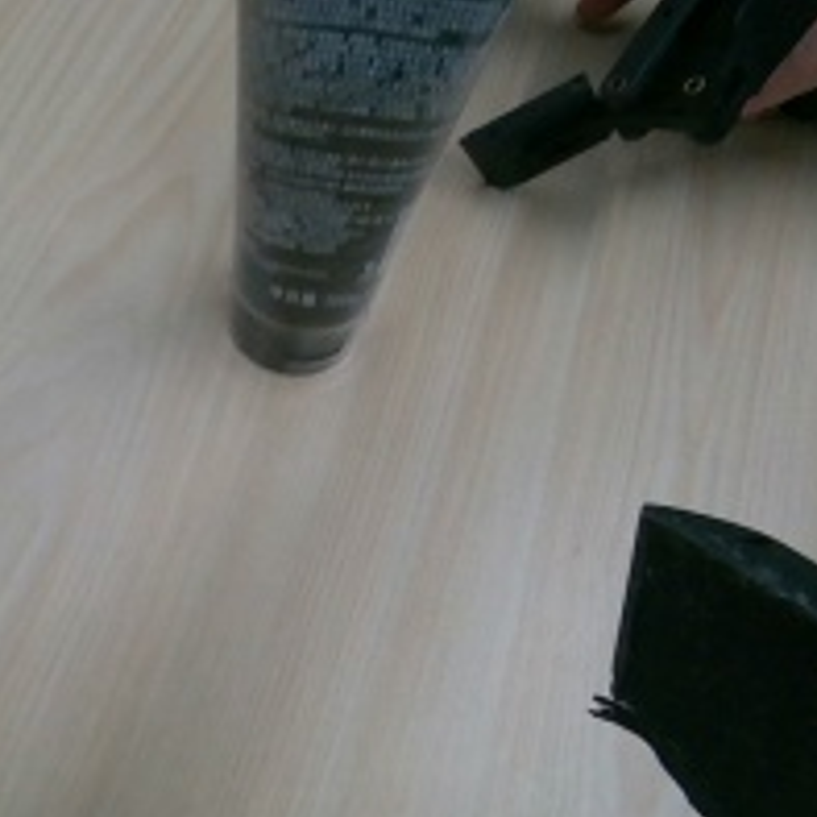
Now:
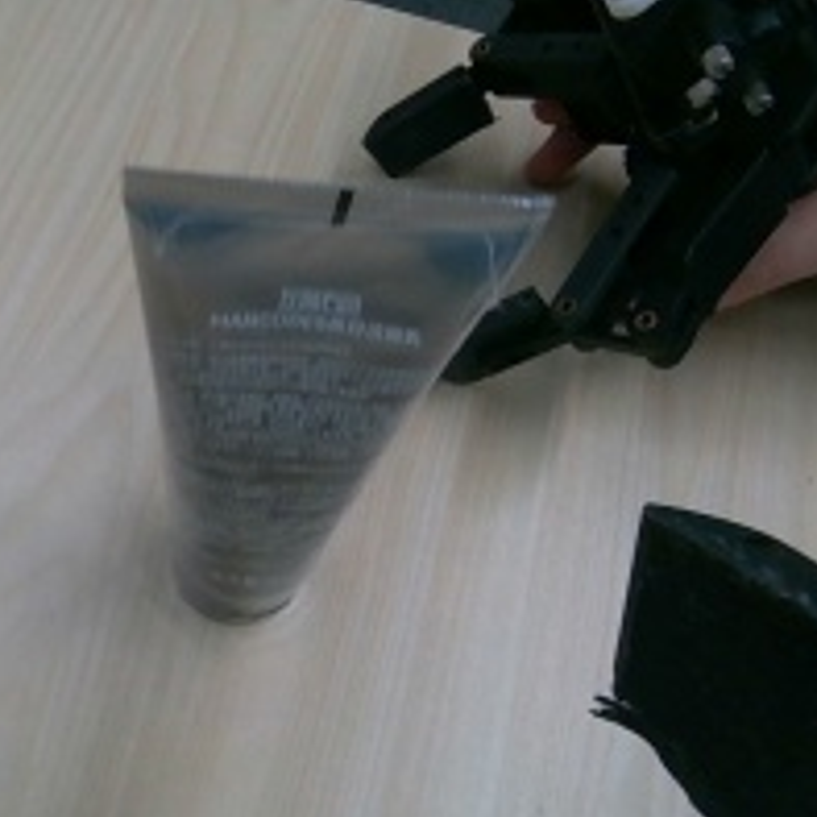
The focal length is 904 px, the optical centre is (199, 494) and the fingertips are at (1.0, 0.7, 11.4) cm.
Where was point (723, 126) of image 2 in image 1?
out of view
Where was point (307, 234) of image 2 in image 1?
out of view
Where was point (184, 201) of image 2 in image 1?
out of view
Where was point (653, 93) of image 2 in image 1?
out of view
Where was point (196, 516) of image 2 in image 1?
[264, 208]
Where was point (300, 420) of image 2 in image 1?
[373, 68]
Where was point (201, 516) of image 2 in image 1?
[268, 207]
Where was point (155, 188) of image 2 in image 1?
out of view
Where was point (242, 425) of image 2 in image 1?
[318, 73]
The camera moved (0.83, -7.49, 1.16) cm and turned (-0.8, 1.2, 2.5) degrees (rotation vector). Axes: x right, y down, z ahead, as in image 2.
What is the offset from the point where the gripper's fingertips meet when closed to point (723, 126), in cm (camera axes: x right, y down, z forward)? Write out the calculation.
Match in image 1: out of view, so can't triangulate
Depth by eye ~ 23.0 cm
Right of the camera ~ 13.5 cm
Down from the camera ~ -9.5 cm
Offset = (right, down, depth) - fingertips = (13.5, -9.5, 23.0) - (1.0, 0.7, 11.4) = (12.5, -10.2, 11.6) cm
Would closing now pinch that exact spot? no
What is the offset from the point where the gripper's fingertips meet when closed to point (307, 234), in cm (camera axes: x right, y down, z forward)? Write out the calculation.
Match in image 1: out of view, so can't triangulate
Depth by eye ~ 13.1 cm
Right of the camera = (x - centre x) * depth / focal length = (307 - 199) * 13.1 / 904 = 1.6 cm
Down from the camera = (y - centre y) * depth / focal length = (234 - 494) * 13.1 / 904 = -3.8 cm
Offset = (right, down, depth) - fingertips = (1.6, -3.8, 13.1) - (1.0, 0.7, 11.4) = (0.6, -4.5, 1.7) cm
Would closing now pinch that exact spot? no
